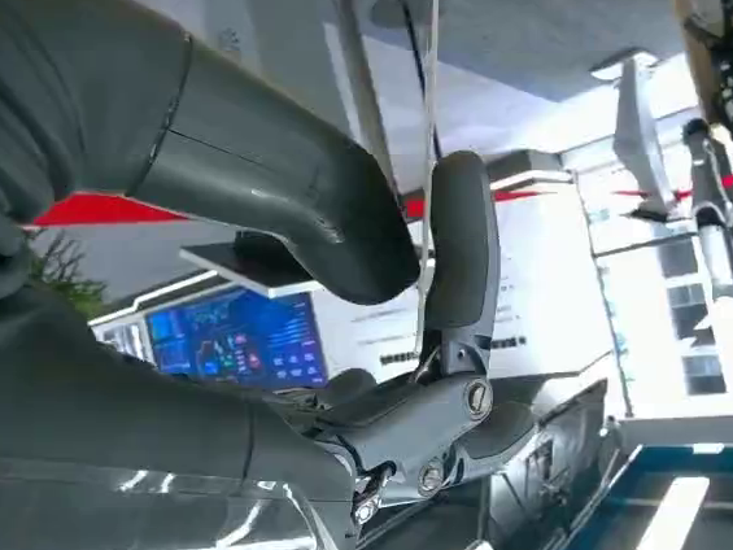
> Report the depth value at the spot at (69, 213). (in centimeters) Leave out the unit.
97
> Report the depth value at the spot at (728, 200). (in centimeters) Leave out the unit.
166
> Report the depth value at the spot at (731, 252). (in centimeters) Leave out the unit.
164
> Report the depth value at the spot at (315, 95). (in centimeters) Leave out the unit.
124
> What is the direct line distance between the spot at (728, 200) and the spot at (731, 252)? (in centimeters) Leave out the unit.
17
